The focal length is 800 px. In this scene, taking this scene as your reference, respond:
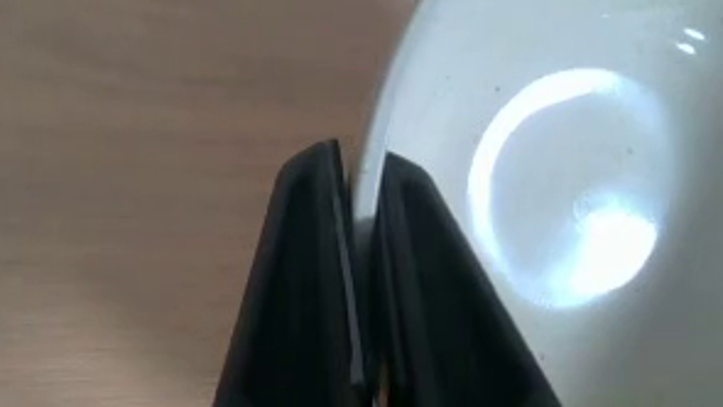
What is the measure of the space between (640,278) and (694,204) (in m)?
0.019

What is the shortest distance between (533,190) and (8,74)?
0.106m

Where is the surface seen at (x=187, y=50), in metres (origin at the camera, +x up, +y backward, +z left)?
(0.033, -0.171, 0.038)

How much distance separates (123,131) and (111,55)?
0.016 m

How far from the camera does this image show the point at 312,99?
0.609 feet

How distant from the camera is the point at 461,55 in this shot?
0.141m

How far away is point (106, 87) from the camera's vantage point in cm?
15.9

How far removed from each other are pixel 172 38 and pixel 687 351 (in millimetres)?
127

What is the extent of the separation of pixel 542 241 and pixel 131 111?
0.290 ft

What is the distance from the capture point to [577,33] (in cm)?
15.4

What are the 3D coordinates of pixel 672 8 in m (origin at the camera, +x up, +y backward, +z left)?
(0.037, -0.158, -0.059)

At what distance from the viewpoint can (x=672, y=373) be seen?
168 millimetres

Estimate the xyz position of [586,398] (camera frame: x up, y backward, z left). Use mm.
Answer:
(-40, -167, -46)

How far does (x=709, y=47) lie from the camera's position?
0.538 ft

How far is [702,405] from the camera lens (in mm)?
165

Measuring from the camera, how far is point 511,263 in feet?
0.547

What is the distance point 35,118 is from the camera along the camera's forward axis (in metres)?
0.148
